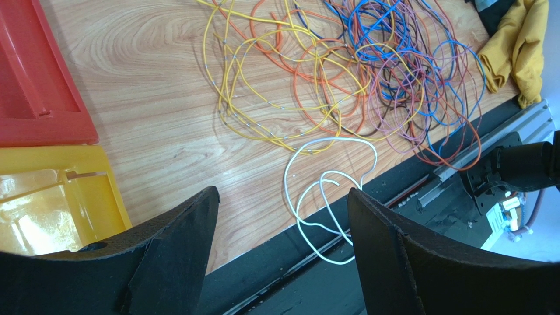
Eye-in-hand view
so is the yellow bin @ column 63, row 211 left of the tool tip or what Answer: yes
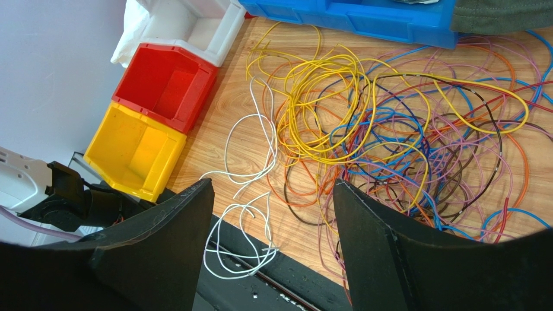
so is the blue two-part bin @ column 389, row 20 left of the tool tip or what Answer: no
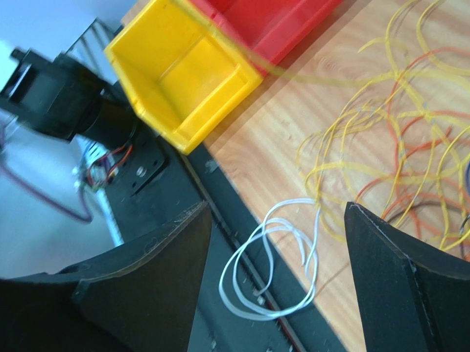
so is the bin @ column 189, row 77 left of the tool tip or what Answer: yes
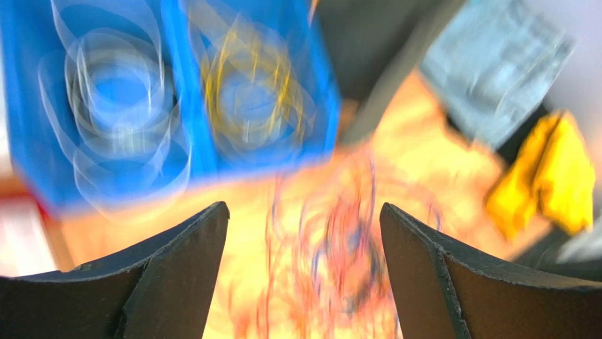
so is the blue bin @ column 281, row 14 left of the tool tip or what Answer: yes
